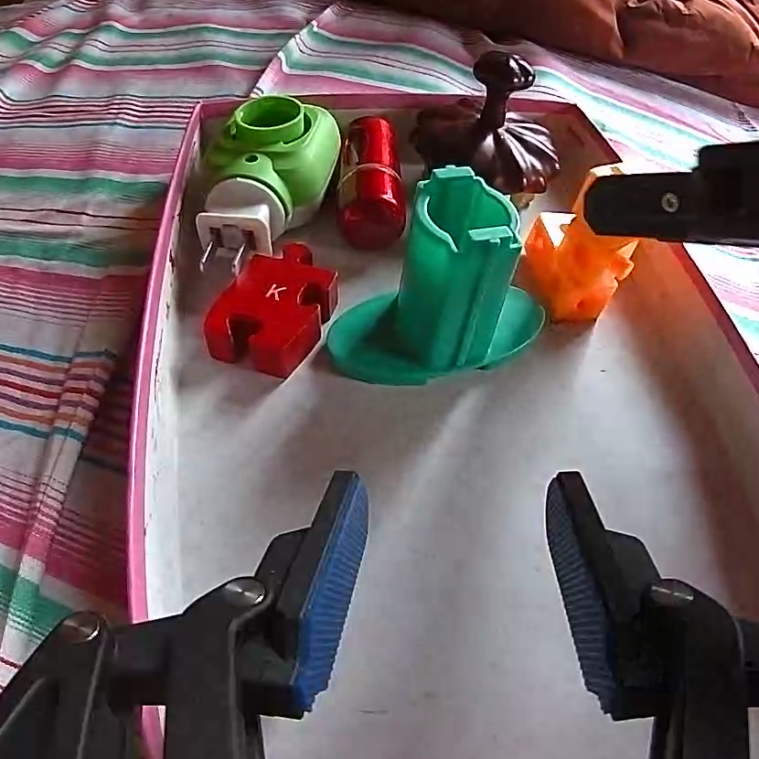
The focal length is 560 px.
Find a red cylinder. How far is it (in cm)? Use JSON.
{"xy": [373, 191], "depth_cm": 20.0}
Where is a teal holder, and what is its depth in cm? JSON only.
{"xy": [455, 283], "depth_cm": 15.1}
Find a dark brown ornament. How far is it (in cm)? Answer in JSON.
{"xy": [492, 136], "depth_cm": 21.5}
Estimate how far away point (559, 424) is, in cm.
17.9
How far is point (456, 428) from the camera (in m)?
0.172
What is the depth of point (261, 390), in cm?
16.8
